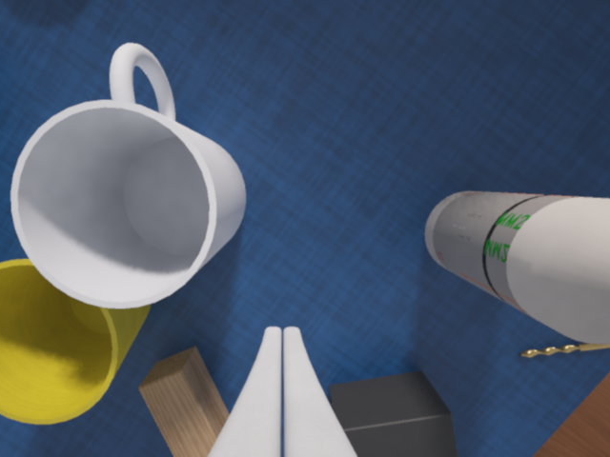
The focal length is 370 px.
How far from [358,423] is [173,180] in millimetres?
202

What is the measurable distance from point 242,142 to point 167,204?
6.9 centimetres

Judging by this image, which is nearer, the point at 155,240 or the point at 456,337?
the point at 155,240

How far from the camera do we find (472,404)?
0.291 m

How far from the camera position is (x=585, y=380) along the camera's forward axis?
292mm

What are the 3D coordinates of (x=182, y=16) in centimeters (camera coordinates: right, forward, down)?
(-8.4, 24.6, -14.4)

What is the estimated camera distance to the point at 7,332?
212 mm

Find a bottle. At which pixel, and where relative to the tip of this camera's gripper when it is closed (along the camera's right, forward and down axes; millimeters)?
(566, 261), offset (106, -15, -37)

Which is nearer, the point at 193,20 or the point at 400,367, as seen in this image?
the point at 193,20

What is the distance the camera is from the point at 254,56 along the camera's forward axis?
25.2 cm

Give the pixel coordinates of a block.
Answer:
(185, 404)

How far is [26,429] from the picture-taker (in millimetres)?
279

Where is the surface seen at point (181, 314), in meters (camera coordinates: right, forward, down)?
(-0.094, 0.272, 0.065)

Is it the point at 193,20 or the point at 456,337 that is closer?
the point at 193,20

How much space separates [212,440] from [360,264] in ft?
0.519

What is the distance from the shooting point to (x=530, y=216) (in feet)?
0.560

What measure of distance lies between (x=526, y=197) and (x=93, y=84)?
0.277 meters

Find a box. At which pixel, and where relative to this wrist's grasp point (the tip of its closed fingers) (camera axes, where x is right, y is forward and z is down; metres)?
(395, 417), offset (0.065, 0.077, 0.069)

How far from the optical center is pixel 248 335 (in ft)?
0.908

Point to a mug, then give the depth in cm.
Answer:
[124, 194], 25.5 cm

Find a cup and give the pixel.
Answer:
[36,344]

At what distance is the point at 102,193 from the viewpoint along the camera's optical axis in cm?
22.5
